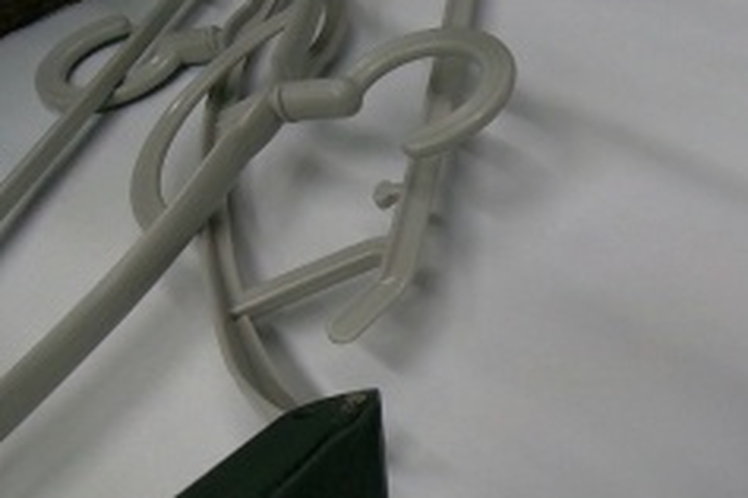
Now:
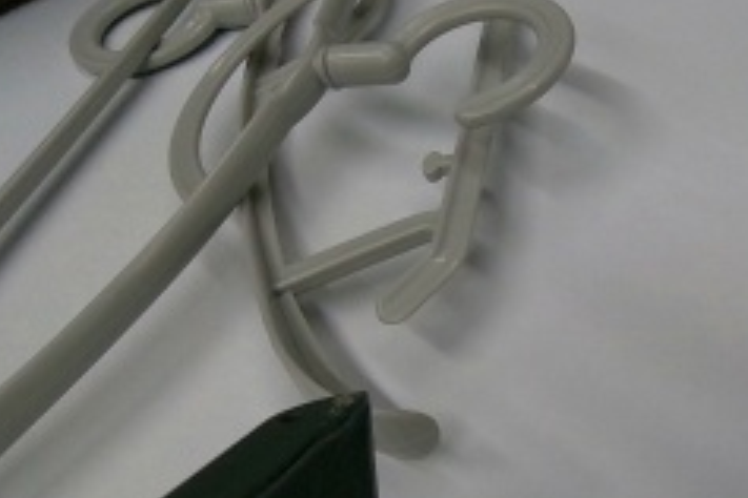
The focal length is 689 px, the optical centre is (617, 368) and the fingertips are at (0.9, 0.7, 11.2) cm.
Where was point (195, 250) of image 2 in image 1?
[156, 276]
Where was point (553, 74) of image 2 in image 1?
[496, 105]
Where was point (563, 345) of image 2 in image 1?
[507, 360]
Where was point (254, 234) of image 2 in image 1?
[212, 261]
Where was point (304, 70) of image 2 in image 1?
[260, 106]
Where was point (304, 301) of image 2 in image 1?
[260, 323]
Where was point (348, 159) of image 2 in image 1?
[305, 187]
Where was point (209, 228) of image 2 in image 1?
[170, 256]
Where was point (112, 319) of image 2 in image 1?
[72, 345]
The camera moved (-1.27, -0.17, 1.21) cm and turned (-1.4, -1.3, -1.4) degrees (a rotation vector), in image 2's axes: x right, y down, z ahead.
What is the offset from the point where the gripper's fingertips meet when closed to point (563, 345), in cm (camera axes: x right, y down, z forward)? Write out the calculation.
Same point in image 1: (507, 360)
Lens distortion: small
With the camera's turn undone = (507, 360) rotated by (1.4, 1.3, 1.4) degrees = (523, 341)
Shift in x = 523 - 563 = -40 px
Pixels from centre = 523 - 617 = -94 px
Depth = (focal length · move right - pixels from centre · move ahead) / shift = (689 · (-1.27) - (-94) · 1.21) / (-40) = (-875.03 - (-113.74)) / (-40) = -761.29 / (-40) = 19.0 cm
Right of the camera = (x - centre x) · depth / focal length = (563 - 617) · 19.0 / 689 = -1.5 cm
Down from the camera = (y - centre y) · depth / focal length = (345 - 368) · 19.0 / 689 = -0.6 cm
From the fingertips = (right, down, depth) - fingertips = (-1.5, -0.6, 19.0) - (0.9, 0.7, 11.2) = (-2.4, -1.3, 7.8) cm
Between the fingers? no
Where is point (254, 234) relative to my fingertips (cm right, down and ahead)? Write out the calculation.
Same point in image 1: (212, 261)
Lens distortion: small
With the camera's turn undone = (212, 261) rotated by (1.4, 1.3, 1.4) degrees = (234, 236)
Shift in x = 234 - 254 = -20 px
Pixels from centre = 234 - 617 = -383 px
Depth = (focal length · move right - pixels from centre · move ahead) / shift = (689 · (-1.27) - (-383) · 1.21) / (-20) = (-875.03 - (-463.43)) / (-20) = -411.6 / (-20) = 20.6 cm
Right of the camera = (x - centre x) · depth / focal length = (254 - 617) · 20.6 / 689 = -10.9 cm
Down from the camera = (y - centre y) · depth / focal length = (234 - 368) · 20.6 / 689 = -4.0 cm
From the fingertips = (right, down, depth) - fingertips = (-10.9, -4.0, 20.6) - (0.9, 0.7, 11.2) = (-11.8, -4.7, 9.4) cm
Between the fingers? no
